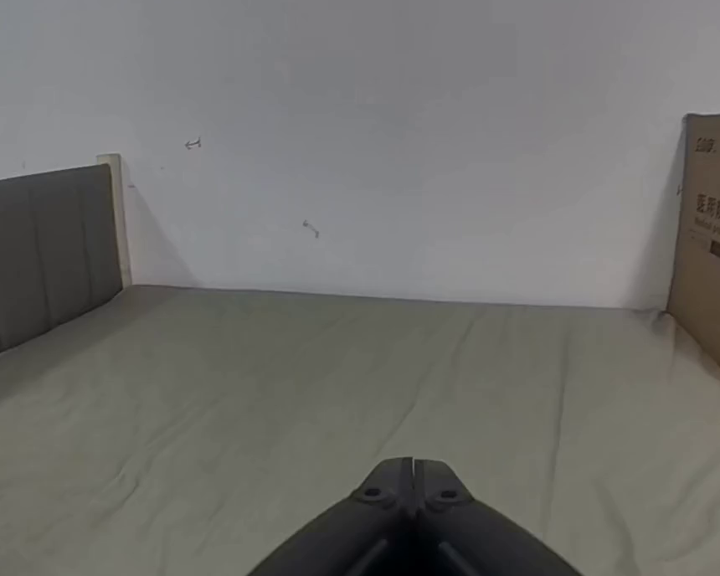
Which has the larger depth value, the surface at (629, 104) or the surface at (320, 423)? Answer in a sentence.
Of the surface at (629, 104) and the surface at (320, 423), the more distant from the viewpoint is the surface at (629, 104).
Between the surface at (487, 114) and the surface at (27, 443), which is nearer the lens? Answer in a sentence.
When the surface at (27, 443) and the surface at (487, 114) are compared by distance to the camera, the closer is the surface at (27, 443).
Check: the surface at (640, 470) nearer than 20 cm to camera? (yes/no)
No.
